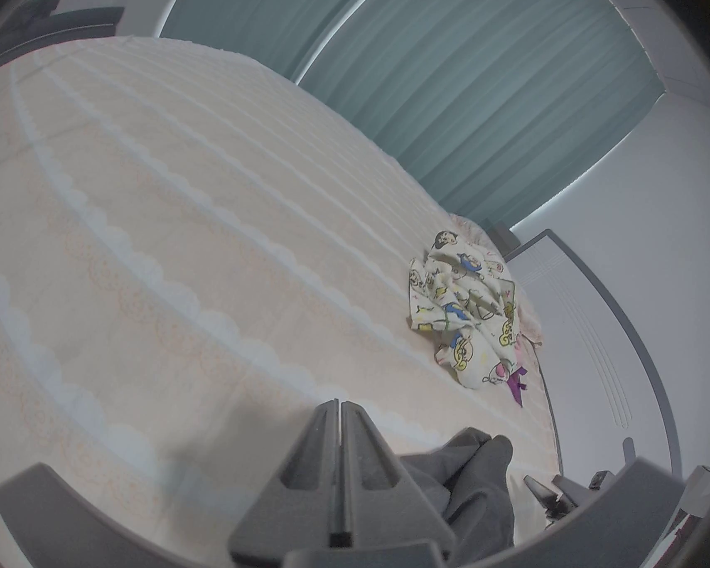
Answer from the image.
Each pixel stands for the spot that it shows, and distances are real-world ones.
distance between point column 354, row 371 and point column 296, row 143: 14.6in
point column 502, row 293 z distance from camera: 13.2in
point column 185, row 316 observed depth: 3.8in
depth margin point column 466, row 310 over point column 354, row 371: 5.6in
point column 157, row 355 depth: 3.0in
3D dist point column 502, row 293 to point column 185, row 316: 16.6in
